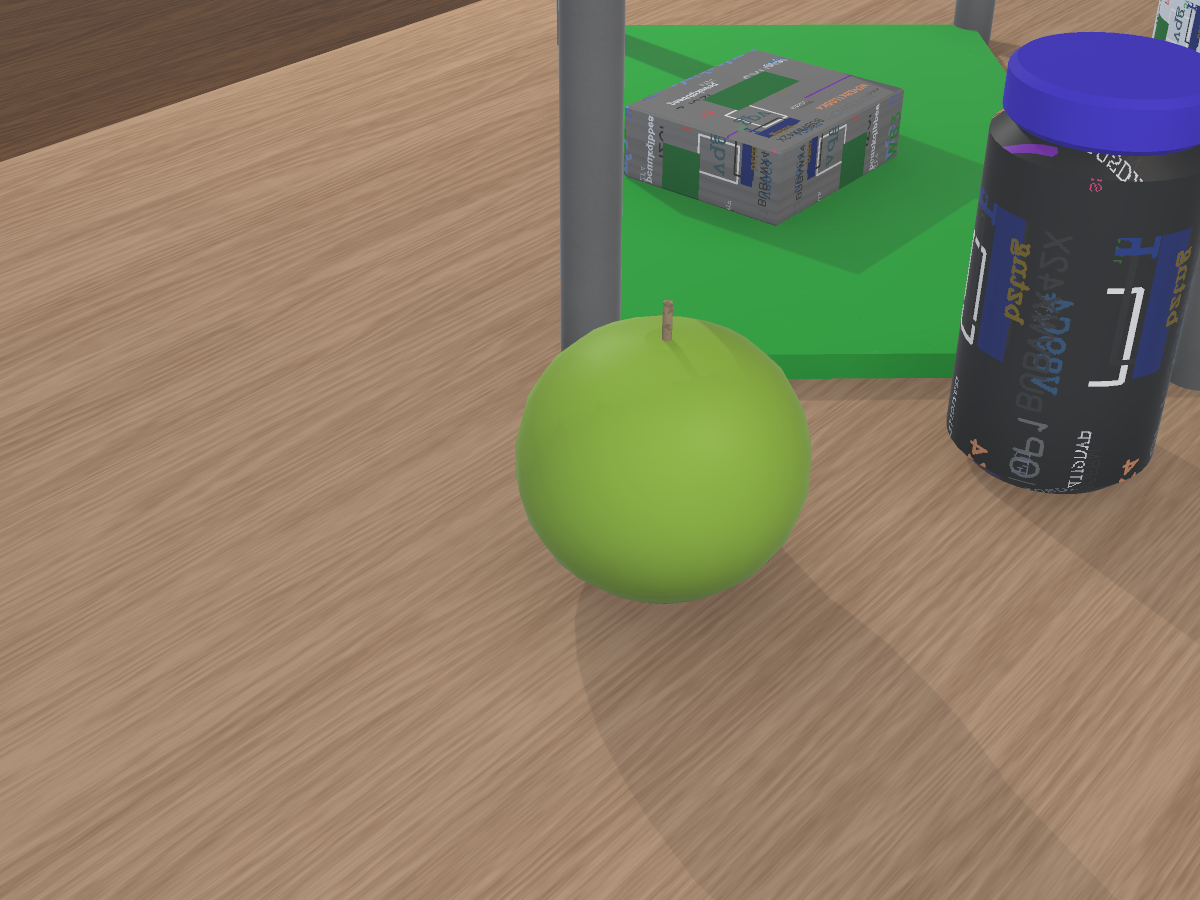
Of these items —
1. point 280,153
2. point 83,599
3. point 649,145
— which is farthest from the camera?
point 280,153

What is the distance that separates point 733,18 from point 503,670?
52.1 centimetres

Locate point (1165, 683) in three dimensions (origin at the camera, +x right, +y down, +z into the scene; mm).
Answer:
(140, 58, 394)

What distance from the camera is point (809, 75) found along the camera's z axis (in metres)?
0.645

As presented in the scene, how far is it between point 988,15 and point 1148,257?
40.3cm

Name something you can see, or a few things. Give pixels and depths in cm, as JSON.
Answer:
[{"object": "jar", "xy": [1079, 261], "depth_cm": 41.8}]

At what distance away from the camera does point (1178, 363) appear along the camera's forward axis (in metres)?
0.513

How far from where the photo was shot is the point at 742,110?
0.612 metres

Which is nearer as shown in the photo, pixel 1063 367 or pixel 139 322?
pixel 1063 367

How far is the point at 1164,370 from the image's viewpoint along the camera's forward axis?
1.459 ft

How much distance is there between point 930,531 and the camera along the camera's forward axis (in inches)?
17.62

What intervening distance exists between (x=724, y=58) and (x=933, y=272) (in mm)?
229

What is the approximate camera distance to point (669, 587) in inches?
15.45

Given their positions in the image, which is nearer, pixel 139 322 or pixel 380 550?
pixel 380 550

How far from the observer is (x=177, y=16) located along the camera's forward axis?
296.0 cm

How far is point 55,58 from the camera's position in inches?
108.83

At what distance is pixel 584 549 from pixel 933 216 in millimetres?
272

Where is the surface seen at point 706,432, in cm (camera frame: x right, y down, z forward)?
(2.5, -0.4, 37.8)
